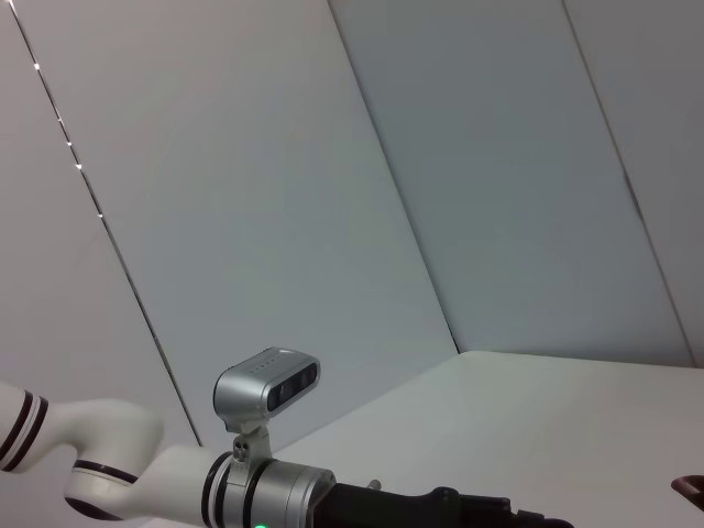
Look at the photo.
[INFO] nearer the camera, point (x=359, y=217) or point (x=624, y=142): point (x=624, y=142)
[INFO] distance camera to point (x=327, y=50): 96 cm
[INFO] distant one of point (x=660, y=452), point (x=12, y=476): point (x=12, y=476)
[INFO] point (x=624, y=142) to point (x=12, y=476) dist: 77 cm
[INFO] measured depth of point (x=172, y=58): 88 cm
[INFO] 3D dist point (x=660, y=452) to point (x=172, y=58): 72 cm
[INFO] lens-to-point (x=198, y=171) distance: 89 cm
